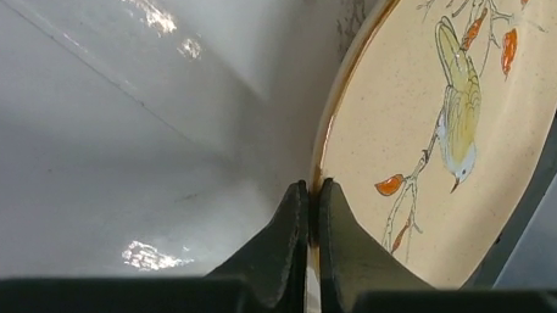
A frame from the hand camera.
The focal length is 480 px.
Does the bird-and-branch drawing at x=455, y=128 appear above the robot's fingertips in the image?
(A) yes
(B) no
A
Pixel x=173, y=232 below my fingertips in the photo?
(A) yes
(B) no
A
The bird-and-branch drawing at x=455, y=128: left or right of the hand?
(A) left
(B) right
B
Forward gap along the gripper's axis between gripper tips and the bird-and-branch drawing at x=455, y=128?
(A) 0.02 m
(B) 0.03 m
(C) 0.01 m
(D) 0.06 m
D
